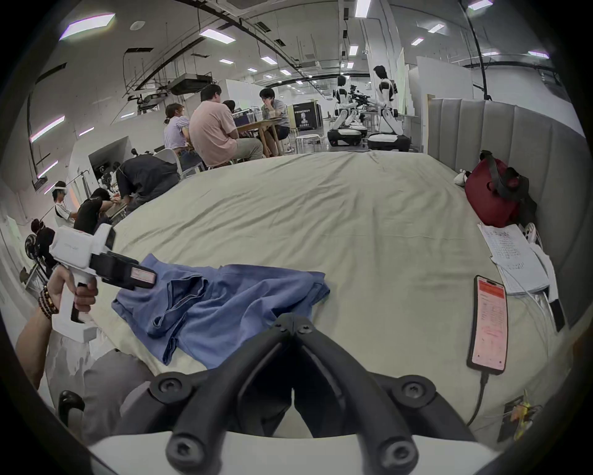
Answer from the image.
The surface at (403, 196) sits 429 mm from the camera.
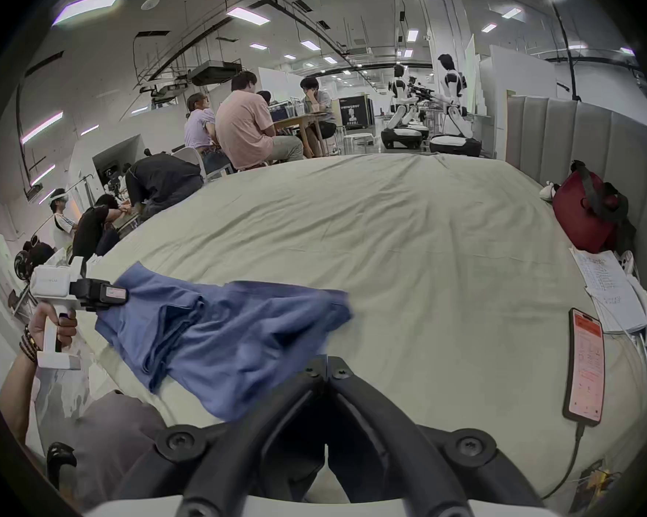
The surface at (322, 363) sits 96 mm from the camera.
